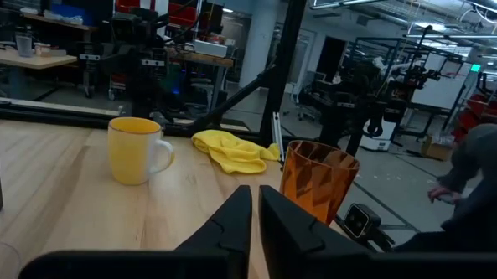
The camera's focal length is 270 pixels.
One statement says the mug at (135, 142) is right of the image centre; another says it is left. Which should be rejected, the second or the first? The first.
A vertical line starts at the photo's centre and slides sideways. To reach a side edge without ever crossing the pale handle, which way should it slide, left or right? Right.
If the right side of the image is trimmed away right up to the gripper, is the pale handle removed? No.
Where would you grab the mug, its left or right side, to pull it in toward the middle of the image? Right.
